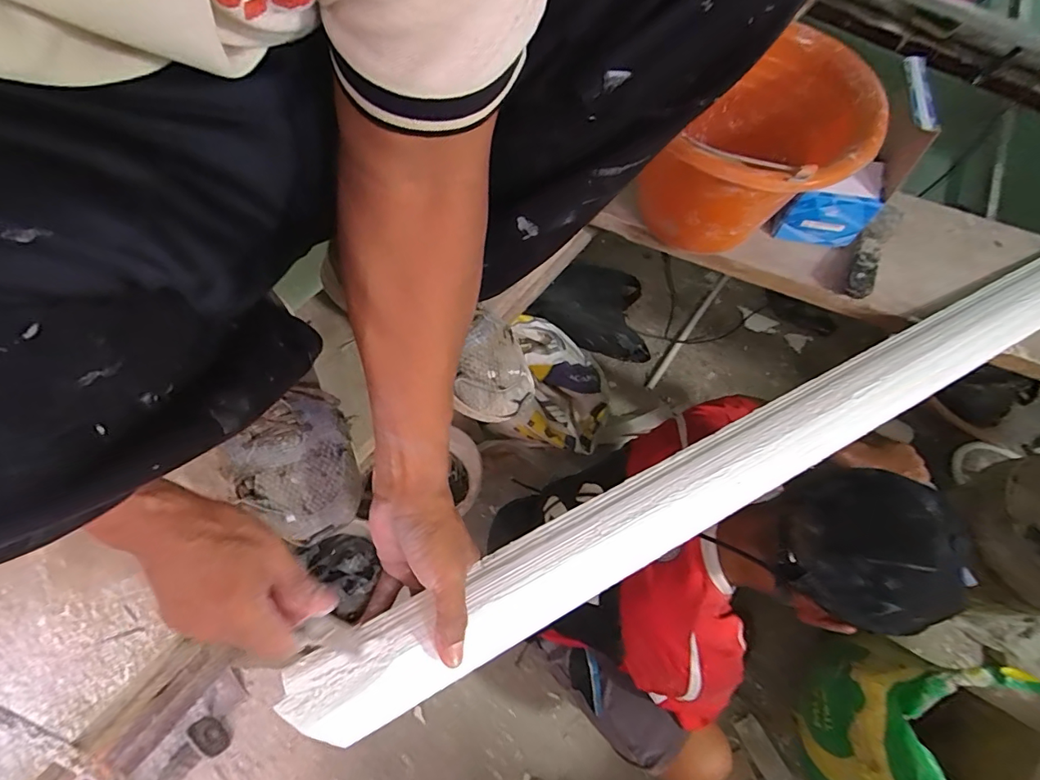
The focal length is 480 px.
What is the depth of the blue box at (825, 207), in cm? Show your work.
Edges: (769, 234), (882, 184)
True size ≈ 14.9 cm
Apparent size = √((882 - 769)² + (234 - 184)²) = 124 px
Distance = focal length · true size / apparent size = 480 · 14.9 / 124 = 57.7 cm
